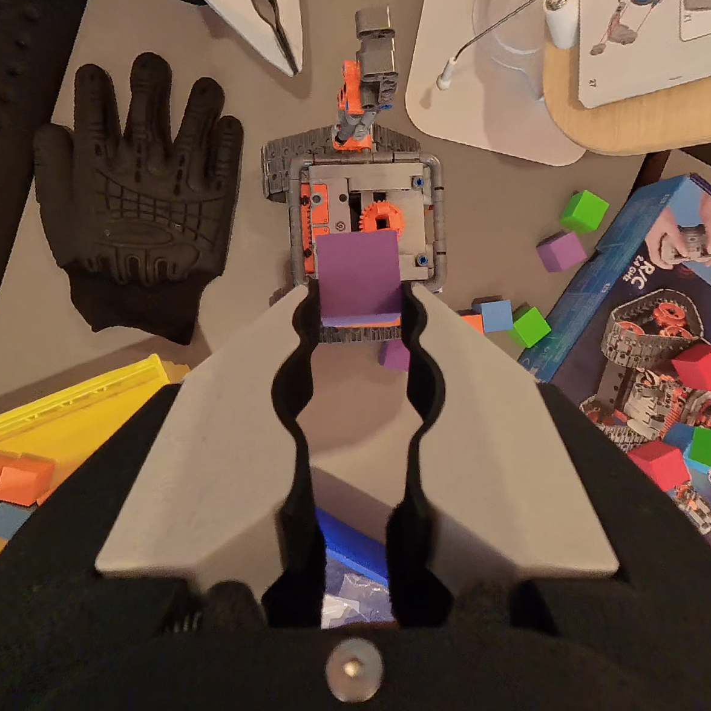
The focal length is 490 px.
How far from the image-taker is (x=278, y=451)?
3.13 inches

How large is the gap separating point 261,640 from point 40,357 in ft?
1.38

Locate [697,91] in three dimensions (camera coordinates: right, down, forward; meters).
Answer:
(0.158, -0.123, 0.219)

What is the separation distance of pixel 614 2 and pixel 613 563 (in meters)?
0.28

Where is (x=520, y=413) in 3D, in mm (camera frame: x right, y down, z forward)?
(29, 10, 87)

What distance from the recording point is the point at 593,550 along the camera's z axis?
6.6 centimetres

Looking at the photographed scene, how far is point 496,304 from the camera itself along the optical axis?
1.317 ft

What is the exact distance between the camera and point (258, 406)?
3.48 inches

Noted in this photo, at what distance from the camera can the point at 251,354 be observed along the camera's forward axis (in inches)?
3.97

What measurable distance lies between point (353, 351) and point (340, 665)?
0.37 metres

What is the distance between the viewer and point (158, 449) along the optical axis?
8.0cm

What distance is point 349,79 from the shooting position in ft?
0.72

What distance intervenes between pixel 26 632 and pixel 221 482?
0.03 m

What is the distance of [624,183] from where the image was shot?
0.43m

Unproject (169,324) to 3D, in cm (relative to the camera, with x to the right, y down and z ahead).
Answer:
(-14.7, -2.5, 38.5)

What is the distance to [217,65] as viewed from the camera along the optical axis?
39.1 cm
